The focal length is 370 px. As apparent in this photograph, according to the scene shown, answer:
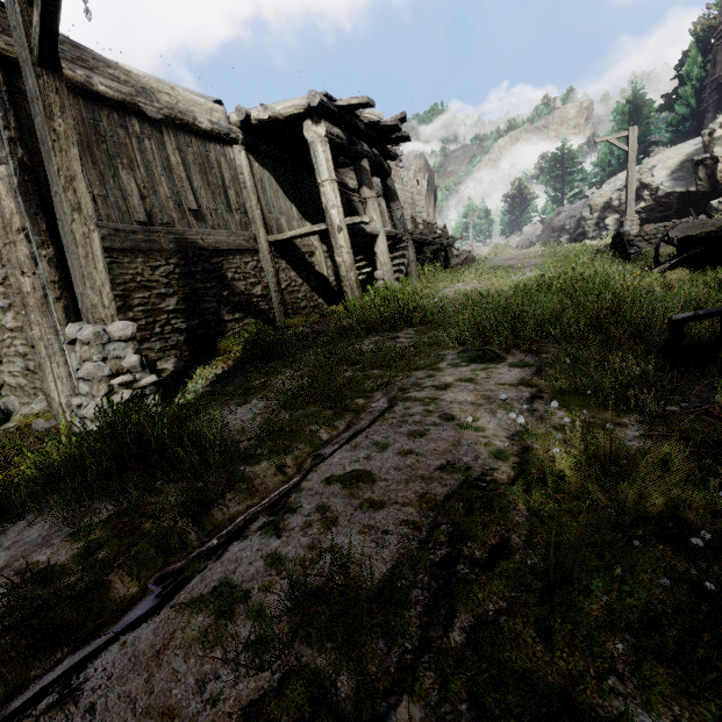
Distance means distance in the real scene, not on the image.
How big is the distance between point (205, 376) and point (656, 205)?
23.9 meters

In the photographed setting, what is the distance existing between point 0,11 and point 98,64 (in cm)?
124

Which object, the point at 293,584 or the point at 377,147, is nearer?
the point at 293,584

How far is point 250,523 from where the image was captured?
7.05 ft

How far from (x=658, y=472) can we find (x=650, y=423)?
839 mm

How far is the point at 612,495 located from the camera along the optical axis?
191 centimetres

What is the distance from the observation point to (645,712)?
3.53 ft

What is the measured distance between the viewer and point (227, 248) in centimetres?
818

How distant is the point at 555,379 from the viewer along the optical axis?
335 cm

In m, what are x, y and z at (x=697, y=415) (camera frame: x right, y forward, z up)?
(2.35, 2.59, -0.38)

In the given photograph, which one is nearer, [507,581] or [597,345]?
[507,581]

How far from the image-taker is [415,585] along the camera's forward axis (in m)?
1.53

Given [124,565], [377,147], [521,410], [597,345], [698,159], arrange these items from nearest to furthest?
1. [124,565]
2. [521,410]
3. [597,345]
4. [377,147]
5. [698,159]

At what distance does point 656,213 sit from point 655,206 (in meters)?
0.37

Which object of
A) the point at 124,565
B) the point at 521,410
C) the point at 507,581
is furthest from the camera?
the point at 521,410

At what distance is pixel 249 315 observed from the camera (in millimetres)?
8566

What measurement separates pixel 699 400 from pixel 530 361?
4.43 ft

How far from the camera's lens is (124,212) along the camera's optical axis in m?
6.31

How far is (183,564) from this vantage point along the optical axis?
193 cm

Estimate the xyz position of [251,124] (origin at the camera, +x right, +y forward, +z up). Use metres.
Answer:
(-2.59, 8.87, 5.59)

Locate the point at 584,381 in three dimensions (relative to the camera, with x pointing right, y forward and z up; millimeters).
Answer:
(1894, 3149, -177)

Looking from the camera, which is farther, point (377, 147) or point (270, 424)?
point (377, 147)

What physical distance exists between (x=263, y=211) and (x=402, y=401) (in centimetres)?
798
